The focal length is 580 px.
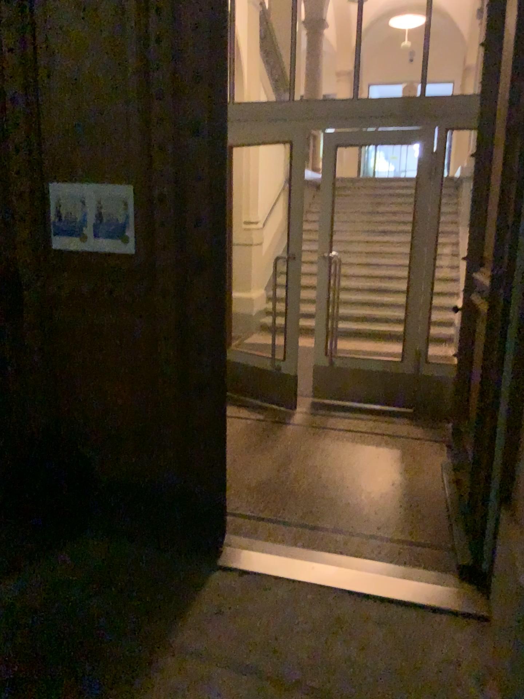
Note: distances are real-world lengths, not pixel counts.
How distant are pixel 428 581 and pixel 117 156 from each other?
2313 mm

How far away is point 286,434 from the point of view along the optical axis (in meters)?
4.30

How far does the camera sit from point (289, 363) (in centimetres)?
485

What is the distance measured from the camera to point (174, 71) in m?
2.39

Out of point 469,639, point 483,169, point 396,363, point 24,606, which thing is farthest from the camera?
point 396,363

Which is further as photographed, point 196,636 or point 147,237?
point 147,237

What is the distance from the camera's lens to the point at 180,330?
2.61 metres

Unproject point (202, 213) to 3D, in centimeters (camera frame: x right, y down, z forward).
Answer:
(-25, -54, 246)

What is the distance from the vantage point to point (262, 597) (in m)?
2.44

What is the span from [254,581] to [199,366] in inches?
38.5

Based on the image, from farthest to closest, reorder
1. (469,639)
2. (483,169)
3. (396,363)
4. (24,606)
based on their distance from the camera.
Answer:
(396,363)
(483,169)
(24,606)
(469,639)

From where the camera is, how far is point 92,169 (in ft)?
8.54

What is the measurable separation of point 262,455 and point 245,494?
0.56m

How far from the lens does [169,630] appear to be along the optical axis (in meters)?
2.26

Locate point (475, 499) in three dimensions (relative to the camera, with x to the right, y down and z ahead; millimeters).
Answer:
(945, 697, 2576)

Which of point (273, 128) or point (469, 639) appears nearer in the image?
point (469, 639)

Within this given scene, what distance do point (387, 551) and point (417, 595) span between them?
36 cm

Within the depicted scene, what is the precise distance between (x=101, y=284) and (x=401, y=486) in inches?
83.2

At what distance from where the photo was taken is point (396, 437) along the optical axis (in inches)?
170

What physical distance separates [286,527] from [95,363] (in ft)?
4.22

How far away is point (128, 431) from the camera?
2.84 m

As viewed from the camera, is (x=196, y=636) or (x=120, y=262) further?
(x=120, y=262)

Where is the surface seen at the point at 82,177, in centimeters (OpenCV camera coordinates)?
(-81, -74, 263)
